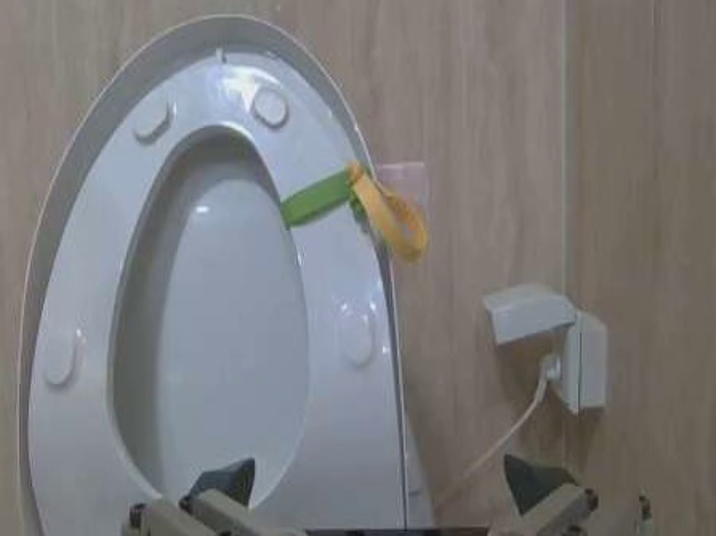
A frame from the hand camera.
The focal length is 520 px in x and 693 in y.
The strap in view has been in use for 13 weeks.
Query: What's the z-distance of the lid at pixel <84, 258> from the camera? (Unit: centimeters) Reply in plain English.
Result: Approximately 54.9 cm.
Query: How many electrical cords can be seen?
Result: Just one.
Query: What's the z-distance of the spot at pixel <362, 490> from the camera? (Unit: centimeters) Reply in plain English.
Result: 48.8 cm from the camera.
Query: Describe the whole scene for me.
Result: A white toilet with its seat and lid up stands against a light brown wall with a wood-like grain. A green and yellow strap is looped around the side of the seat, and to the right a white cord runs into a covered outlet. Parts of a gripper show along the bottom edge.
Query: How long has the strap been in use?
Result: The strap has been in use for 13 weeks.
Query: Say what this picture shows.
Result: It shows a raised white toilet seat with a green and yellow strap tied to it, next to a wall outlet with its cover open.
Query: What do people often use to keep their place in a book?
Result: A bookmark.
